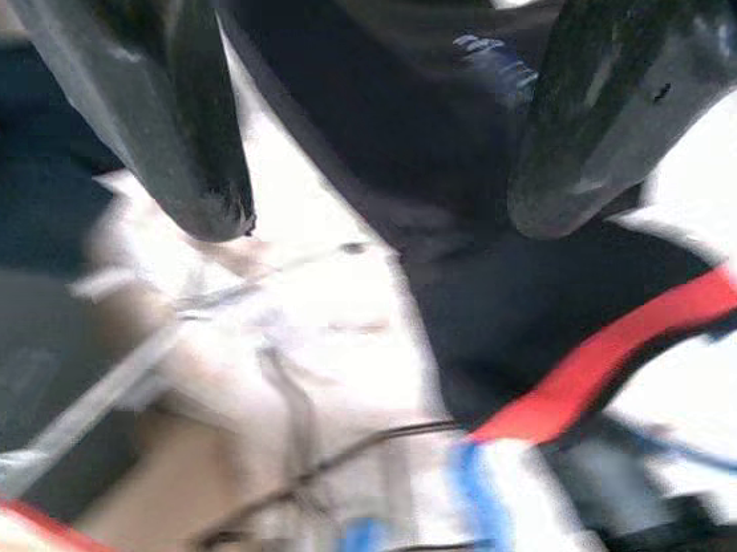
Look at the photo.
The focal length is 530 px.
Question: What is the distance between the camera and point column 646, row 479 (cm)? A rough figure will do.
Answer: 26

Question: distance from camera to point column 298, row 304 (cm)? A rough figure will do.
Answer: 124

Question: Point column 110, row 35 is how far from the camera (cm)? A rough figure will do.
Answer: 9

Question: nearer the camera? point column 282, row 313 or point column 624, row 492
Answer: point column 624, row 492

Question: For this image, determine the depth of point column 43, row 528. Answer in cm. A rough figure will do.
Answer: 78

